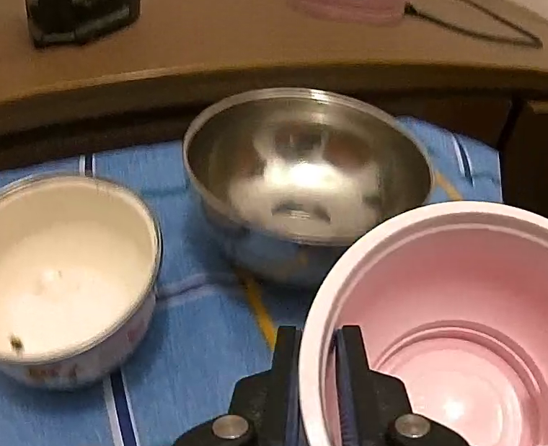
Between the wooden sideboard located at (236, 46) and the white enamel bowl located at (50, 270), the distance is 23.3 centimetres.
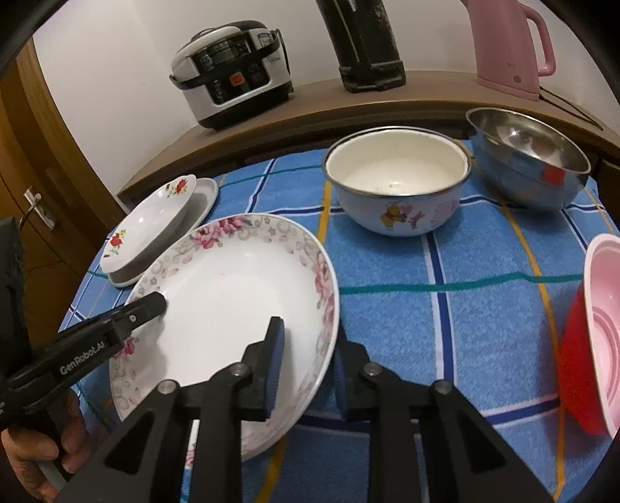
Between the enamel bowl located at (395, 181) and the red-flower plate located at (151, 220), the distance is 33.5 centimetres.
